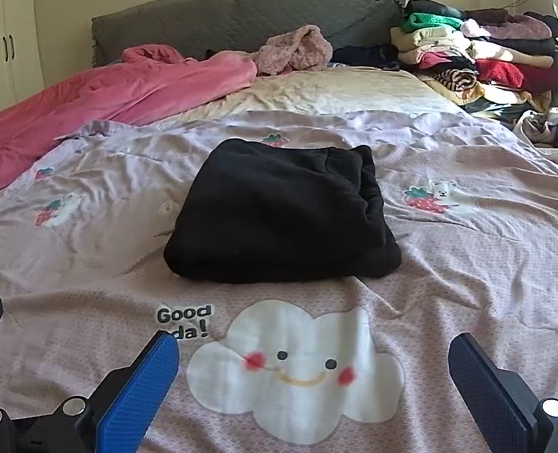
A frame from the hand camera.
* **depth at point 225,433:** 18 centimeters
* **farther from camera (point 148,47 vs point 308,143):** point 148,47
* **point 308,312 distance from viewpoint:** 25 centimeters
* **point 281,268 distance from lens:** 27 centimeters
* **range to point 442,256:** 27 centimeters
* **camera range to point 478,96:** 136 centimeters
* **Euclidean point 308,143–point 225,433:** 46 centimeters
